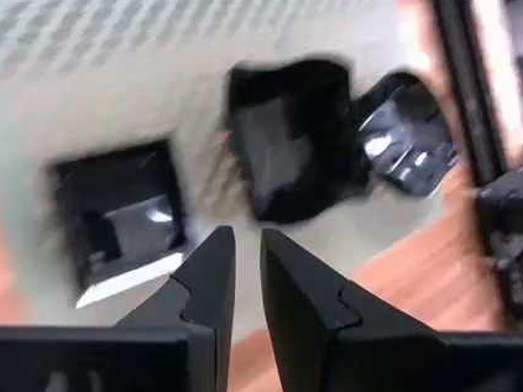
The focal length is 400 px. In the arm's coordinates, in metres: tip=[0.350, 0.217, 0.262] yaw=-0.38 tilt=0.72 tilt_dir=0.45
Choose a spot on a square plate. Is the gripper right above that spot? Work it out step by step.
Square plate: pixel (119, 218)
Spot straight below the gripper: (133, 246)
Offset right in the image: about -0.008 m
Offset up in the image: about 0.014 m
Image right, in the arm's axes = (cos(yaw), sin(yaw)) = (cos(-0.38), sin(-0.38)) = (0.929, -0.371)
Image up, in the arm's axes = (-sin(yaw), cos(yaw)) = (0.371, 0.929)
Move = offset right * image right + offset up * image up = -0.008 * (0.929, -0.371) + 0.014 * (0.371, 0.929) = (-0.002, 0.016) m
New position = tip + move = (0.350, 0.217) + (-0.002, 0.016) = (0.348, 0.233) m
Length of the move = sqrt((-0.002)^2 + 0.016^2) = 0.016 m
Lined up (within 0.02 m)? 0.016 < 0.02, so yes
